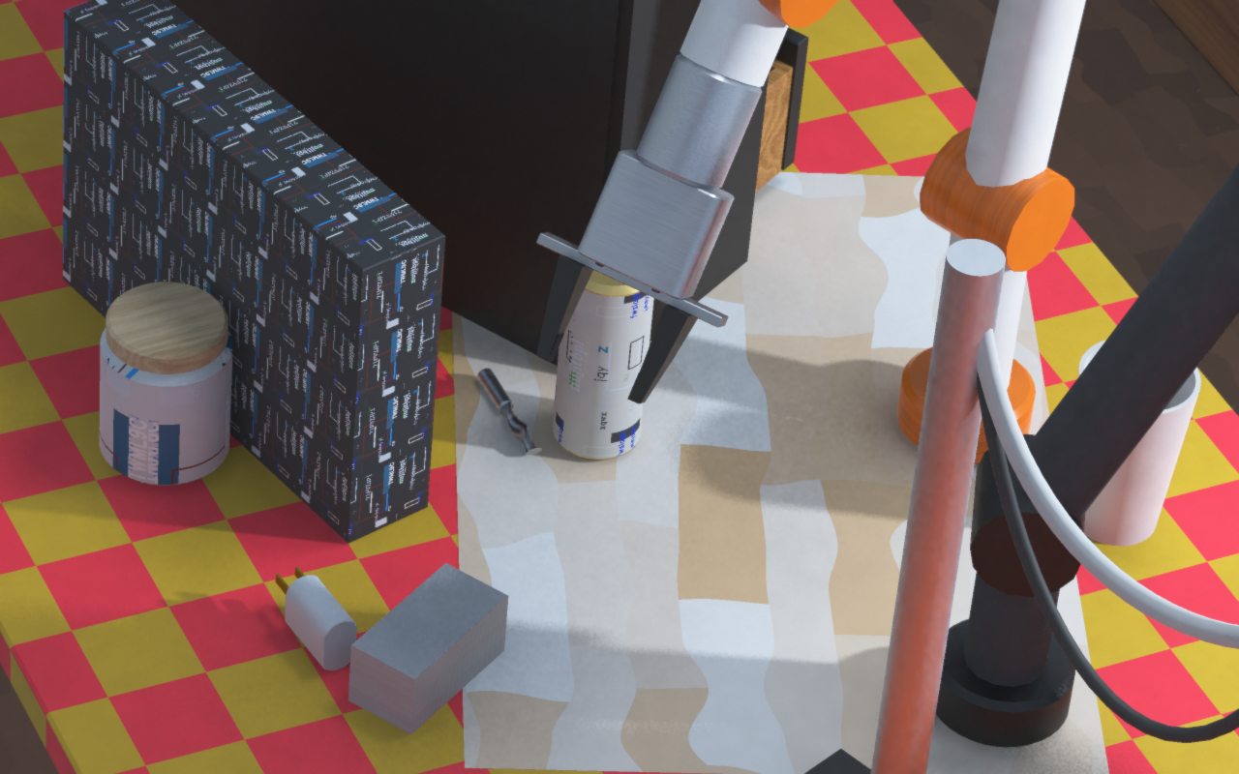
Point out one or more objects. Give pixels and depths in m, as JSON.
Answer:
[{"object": "block", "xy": [428, 648], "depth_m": 2.850}, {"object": "plug", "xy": [318, 620], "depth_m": 2.876}]

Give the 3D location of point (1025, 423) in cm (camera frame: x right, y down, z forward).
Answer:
(24.5, 2.2, 307.5)

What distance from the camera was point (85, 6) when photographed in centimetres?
302.2

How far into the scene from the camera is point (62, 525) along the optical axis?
9.752 ft

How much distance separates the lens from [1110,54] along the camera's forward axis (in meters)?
4.856

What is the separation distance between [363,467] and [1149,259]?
5.867ft

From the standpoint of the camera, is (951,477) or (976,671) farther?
(976,671)

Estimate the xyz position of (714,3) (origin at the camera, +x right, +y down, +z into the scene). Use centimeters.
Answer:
(5.0, -20.3, 269.3)

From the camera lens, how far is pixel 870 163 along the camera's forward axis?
3.302 meters

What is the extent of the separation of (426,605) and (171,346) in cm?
22.1

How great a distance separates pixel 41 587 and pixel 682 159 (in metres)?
0.493

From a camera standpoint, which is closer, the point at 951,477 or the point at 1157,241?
the point at 951,477

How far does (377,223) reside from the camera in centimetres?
288.2

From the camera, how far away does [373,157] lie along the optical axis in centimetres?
312.5

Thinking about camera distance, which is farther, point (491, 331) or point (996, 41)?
point (491, 331)

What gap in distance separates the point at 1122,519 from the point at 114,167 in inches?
24.97

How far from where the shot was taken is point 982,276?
8.326ft

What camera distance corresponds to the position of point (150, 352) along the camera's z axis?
9.651 ft
